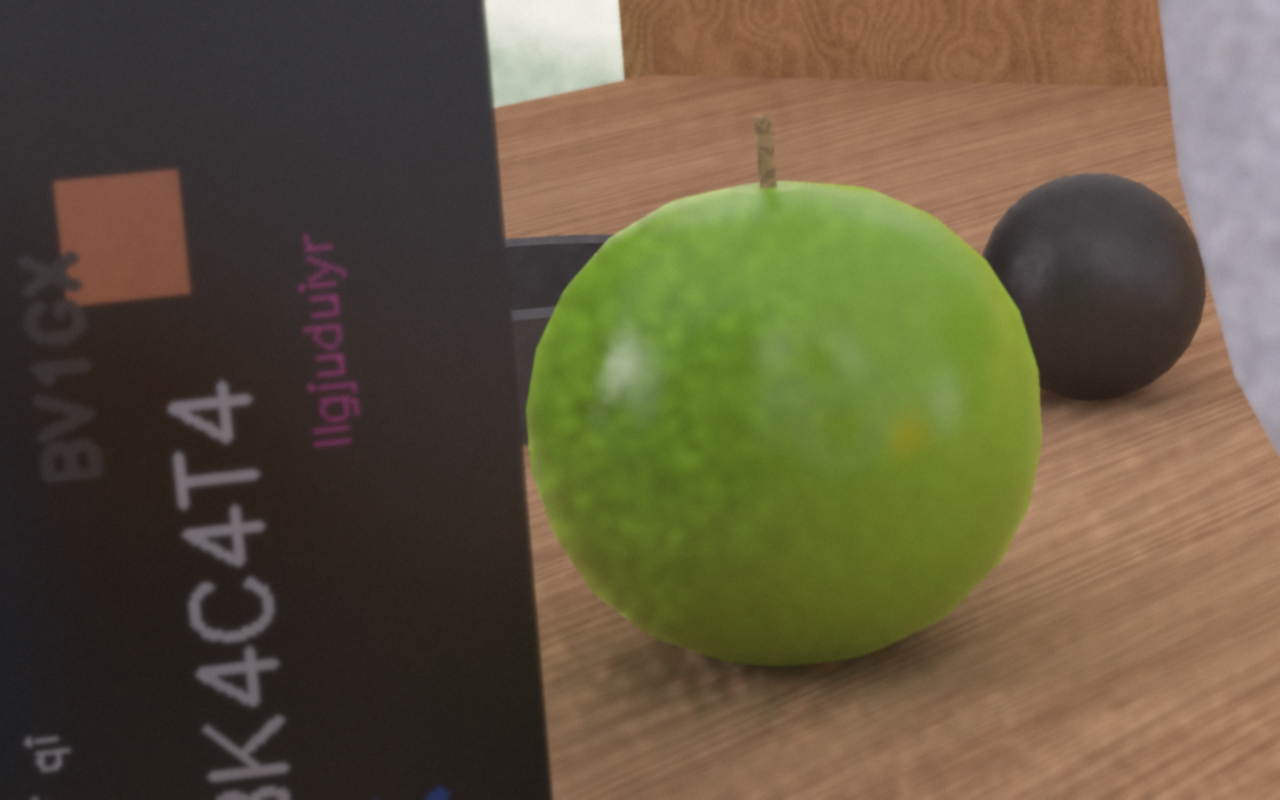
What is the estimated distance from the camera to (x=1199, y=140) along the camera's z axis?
0.962 feet

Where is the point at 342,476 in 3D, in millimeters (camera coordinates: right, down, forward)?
(-29, 7, 332)

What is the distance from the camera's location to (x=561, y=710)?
0.482 meters

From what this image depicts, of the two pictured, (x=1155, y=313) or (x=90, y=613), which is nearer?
(x=90, y=613)

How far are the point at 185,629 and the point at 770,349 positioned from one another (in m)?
0.145

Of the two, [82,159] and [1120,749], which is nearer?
[82,159]

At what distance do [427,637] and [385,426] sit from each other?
22mm

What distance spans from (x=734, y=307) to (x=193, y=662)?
0.147m

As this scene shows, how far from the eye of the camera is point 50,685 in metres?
0.331

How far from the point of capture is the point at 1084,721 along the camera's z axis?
459 mm

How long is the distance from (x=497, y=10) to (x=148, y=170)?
120.32 inches

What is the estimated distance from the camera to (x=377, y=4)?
324 millimetres

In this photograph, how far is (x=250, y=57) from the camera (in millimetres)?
323

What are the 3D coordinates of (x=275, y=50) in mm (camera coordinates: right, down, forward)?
(-34, -33, 323)

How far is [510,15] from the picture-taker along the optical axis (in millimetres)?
3360

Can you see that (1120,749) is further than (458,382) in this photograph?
Yes

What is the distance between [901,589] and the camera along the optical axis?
0.472 m
